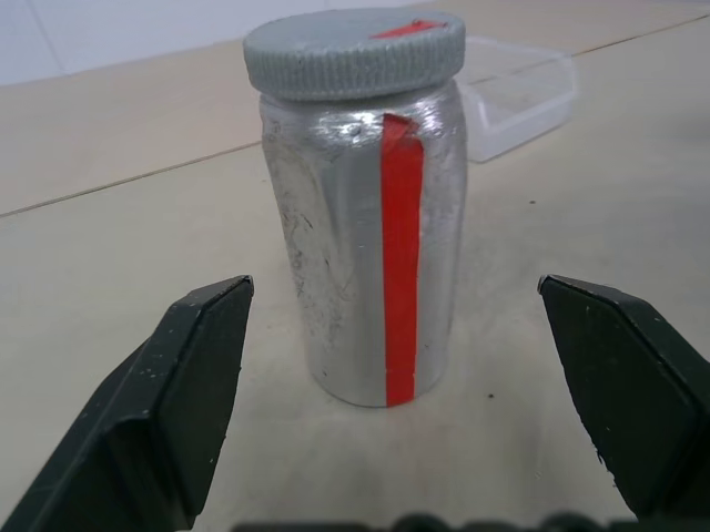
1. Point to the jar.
[366, 222]
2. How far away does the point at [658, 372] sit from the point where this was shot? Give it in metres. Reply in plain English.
The z-distance from the camera to the point at [658, 372] is 0.07m.
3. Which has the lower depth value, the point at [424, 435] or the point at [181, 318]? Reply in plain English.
When the point at [424, 435] and the point at [181, 318] are compared by distance to the camera, the closer is the point at [181, 318].
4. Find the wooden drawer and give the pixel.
There isn't a wooden drawer in this view.
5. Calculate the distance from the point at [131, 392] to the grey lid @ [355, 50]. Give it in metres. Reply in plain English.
The real-world distance between the point at [131, 392] and the grey lid @ [355, 50] is approximately 0.07m.
